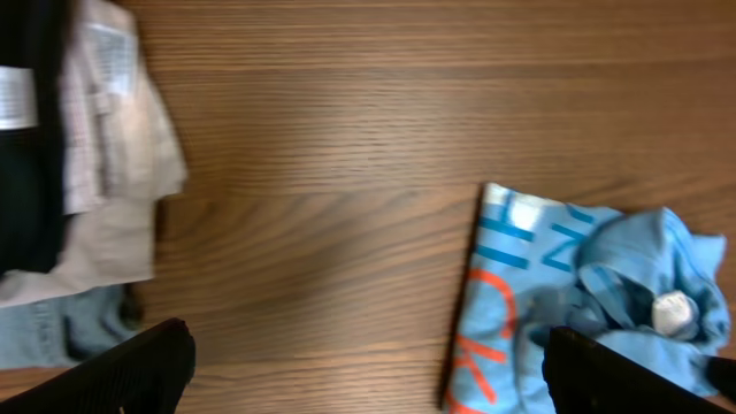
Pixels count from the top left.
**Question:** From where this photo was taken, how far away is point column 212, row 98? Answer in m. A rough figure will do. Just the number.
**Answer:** 0.26

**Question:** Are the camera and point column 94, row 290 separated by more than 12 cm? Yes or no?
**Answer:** yes

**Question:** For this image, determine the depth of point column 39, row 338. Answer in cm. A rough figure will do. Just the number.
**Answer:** 22

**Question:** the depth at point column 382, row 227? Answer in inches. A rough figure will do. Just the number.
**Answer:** 11

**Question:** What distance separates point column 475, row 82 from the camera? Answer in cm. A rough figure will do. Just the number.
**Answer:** 28

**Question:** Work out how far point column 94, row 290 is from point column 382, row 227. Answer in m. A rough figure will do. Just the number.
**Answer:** 0.19

